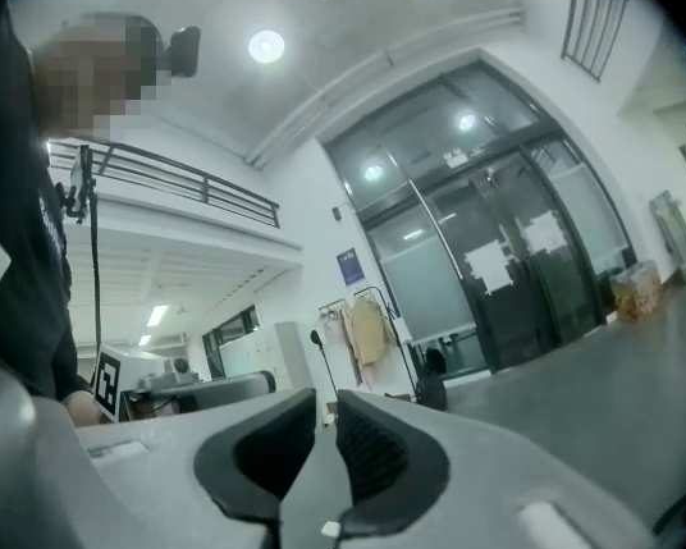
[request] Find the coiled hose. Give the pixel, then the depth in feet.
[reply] I can't answer that: there isn't a coiled hose in the photo.
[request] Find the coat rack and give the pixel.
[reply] (x=362, y=329)
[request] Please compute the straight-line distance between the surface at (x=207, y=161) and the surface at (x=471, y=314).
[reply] 13.5 ft
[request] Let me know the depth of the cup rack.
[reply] I can't find the cup rack in this picture.
